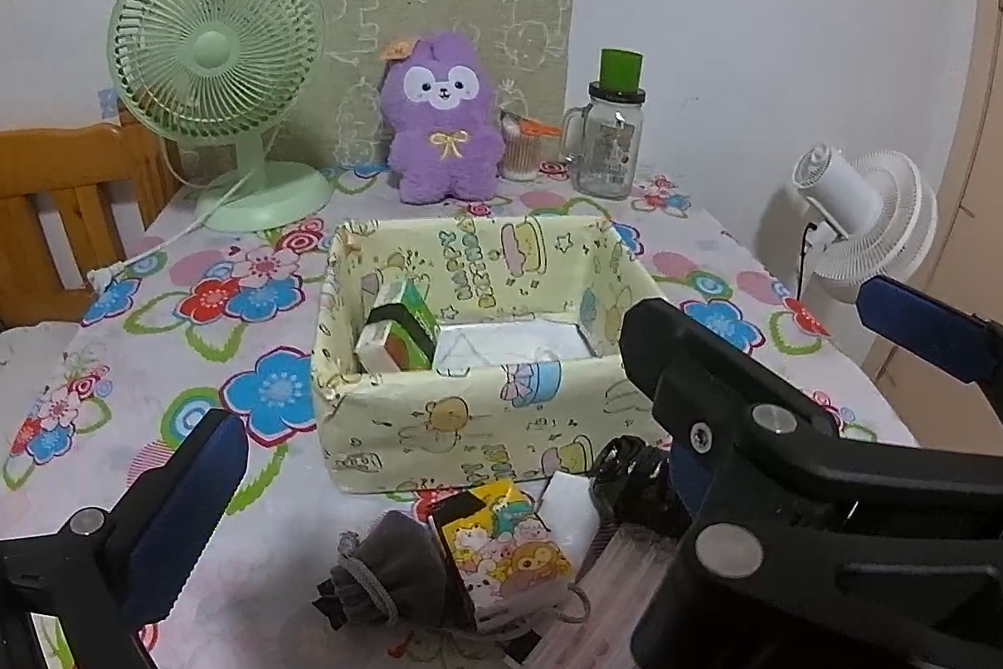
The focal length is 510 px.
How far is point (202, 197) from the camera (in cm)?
56.7
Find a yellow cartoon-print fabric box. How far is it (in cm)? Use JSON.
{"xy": [450, 426], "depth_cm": 23.1}
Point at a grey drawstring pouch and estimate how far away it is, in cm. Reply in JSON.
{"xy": [391, 568], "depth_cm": 19.8}
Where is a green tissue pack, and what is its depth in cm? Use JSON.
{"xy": [404, 327], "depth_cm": 32.1}
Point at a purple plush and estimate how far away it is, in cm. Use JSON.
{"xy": [445, 120], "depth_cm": 56.9}
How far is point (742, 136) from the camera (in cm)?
75.3
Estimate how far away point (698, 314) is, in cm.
42.2
